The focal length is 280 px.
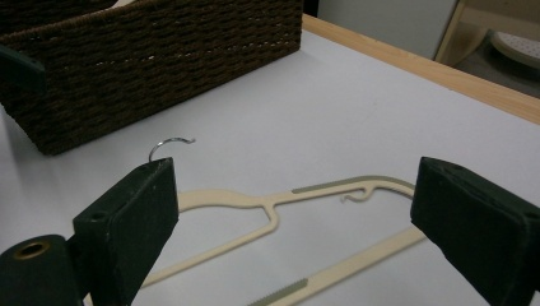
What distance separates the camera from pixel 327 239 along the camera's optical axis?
222mm

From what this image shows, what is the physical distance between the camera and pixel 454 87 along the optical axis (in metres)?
0.39

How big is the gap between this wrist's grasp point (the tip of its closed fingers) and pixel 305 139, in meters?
0.19

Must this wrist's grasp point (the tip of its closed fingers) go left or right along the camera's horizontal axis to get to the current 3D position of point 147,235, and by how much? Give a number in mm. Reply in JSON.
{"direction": "left", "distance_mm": 43}

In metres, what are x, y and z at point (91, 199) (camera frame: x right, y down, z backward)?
(-0.169, 0.044, -0.260)

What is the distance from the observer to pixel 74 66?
0.26 m

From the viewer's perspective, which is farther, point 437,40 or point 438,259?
point 437,40

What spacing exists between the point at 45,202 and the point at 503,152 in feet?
1.48

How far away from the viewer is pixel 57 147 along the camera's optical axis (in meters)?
0.29

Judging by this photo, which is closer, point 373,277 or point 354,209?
point 373,277

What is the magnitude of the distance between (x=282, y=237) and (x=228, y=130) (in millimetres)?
145

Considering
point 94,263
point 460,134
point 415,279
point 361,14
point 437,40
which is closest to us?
point 94,263

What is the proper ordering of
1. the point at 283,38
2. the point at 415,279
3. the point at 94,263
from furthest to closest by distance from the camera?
1. the point at 283,38
2. the point at 415,279
3. the point at 94,263

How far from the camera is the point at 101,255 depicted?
0.201ft

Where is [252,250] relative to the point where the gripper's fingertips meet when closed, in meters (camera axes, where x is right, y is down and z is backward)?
(-0.022, 0.071, -0.106)

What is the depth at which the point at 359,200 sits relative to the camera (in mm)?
244

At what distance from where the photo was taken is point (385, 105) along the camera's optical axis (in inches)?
13.35

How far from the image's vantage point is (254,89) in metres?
0.37

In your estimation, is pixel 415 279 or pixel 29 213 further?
pixel 29 213

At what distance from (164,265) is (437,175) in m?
0.20

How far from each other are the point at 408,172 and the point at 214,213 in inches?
7.32

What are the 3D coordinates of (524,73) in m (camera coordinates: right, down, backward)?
(1.315, -0.410, -1.421)

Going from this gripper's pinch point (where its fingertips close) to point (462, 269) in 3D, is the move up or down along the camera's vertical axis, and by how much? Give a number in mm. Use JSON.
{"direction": "down", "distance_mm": 27}

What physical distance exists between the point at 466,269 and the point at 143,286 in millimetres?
204

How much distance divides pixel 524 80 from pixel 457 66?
29.5 centimetres

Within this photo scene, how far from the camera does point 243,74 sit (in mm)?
396

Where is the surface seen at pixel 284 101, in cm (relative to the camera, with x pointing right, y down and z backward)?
(1.9, -6.5, -35.2)
